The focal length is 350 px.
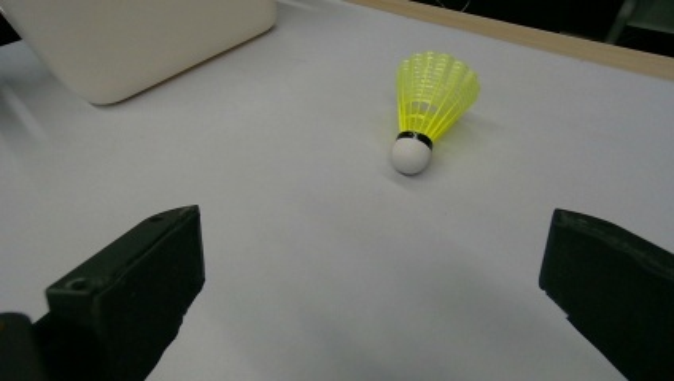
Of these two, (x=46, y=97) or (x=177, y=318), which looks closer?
(x=177, y=318)

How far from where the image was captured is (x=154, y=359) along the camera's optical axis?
7.0 cm

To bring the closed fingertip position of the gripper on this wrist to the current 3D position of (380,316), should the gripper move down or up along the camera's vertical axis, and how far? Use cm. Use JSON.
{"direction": "down", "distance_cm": 5.6}

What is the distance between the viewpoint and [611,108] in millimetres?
275

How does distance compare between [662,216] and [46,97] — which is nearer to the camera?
[662,216]

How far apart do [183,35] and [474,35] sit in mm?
308

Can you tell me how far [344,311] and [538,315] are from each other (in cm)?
9.6

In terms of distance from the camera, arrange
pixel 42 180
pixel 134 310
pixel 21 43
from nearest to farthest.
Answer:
1. pixel 134 310
2. pixel 42 180
3. pixel 21 43

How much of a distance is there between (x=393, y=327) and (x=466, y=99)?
0.543 feet

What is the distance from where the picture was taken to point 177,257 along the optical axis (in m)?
0.079

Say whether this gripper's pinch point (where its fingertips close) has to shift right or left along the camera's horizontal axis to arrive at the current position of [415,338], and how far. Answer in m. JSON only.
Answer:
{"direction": "right", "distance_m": 0.030}

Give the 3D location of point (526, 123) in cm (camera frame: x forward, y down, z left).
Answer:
(27.0, -5.4, -15.0)

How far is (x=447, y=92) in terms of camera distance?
0.780ft

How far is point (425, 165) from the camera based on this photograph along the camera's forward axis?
0.234 meters

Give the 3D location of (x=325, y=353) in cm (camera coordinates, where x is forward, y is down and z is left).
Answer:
(16.7, 7.9, 0.5)

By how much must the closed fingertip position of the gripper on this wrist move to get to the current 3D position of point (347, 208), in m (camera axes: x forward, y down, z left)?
(0.112, 0.003, 0.001)

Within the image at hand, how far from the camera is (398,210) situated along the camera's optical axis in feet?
0.722

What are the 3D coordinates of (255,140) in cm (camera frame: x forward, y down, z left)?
(28.3, -4.2, 6.6)

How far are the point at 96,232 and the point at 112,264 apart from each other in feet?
0.682

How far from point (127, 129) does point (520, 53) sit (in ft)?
1.265

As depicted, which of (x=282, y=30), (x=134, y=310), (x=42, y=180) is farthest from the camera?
(x=282, y=30)

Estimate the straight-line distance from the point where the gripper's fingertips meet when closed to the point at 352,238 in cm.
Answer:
9.8

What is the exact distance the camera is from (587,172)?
0.748ft

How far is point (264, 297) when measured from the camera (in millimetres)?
189

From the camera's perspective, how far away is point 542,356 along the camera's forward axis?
156 millimetres

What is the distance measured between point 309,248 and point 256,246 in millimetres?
33

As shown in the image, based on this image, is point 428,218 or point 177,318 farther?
point 428,218
